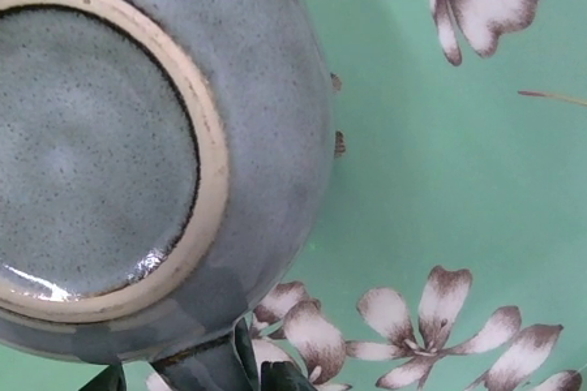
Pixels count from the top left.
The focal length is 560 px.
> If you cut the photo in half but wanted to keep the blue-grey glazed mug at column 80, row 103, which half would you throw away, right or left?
Right.
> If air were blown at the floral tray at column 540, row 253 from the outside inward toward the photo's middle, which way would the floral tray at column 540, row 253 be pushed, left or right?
Left.
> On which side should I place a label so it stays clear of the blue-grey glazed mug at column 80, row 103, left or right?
Right.
